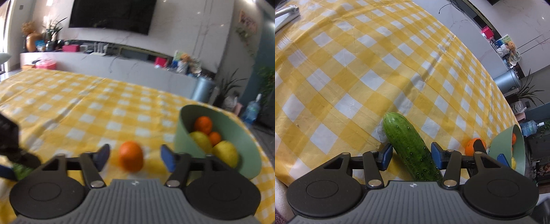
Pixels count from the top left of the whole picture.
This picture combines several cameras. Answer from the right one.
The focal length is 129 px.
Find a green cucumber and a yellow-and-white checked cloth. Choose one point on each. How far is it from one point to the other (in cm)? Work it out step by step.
Green cucumber: pixel (410, 148), depth: about 13.5 cm
Yellow-and-white checked cloth: pixel (361, 72), depth: about 17.5 cm
Offset in the image plane: about 12.6 cm
Depth offset = 17.5 - 13.5 = 4.0 cm
Total distance = sqrt(offset in the image plane^2 + depth offset^2) = sqrt(12.6^2 + 4.0^2) = 13.2 cm
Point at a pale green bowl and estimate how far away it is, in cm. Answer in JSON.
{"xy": [503, 148], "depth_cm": 22.9}
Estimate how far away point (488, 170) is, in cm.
6.4
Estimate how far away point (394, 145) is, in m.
0.142
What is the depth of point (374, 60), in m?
0.193
